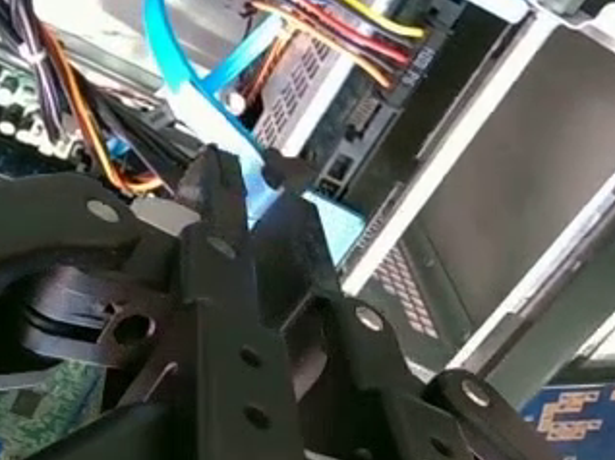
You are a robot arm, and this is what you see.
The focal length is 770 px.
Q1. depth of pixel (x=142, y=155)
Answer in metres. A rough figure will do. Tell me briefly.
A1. From the viewpoint of this photo, pixel (x=142, y=155) is 0.30 metres away.

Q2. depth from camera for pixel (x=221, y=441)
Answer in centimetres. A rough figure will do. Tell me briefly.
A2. Along the camera's viewing axis, pixel (x=221, y=441) is 7 centimetres out.

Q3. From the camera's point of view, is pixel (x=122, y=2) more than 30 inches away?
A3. No.

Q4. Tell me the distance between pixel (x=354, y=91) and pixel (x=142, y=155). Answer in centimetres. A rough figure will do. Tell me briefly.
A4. Measured point to point, pixel (x=354, y=91) and pixel (x=142, y=155) are 11 centimetres apart.

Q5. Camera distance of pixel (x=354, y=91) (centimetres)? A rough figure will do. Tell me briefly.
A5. Looking through the camera, pixel (x=354, y=91) is about 23 centimetres away.

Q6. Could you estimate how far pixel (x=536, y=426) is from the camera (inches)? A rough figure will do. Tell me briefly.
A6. The depth of pixel (x=536, y=426) is 19 inches.

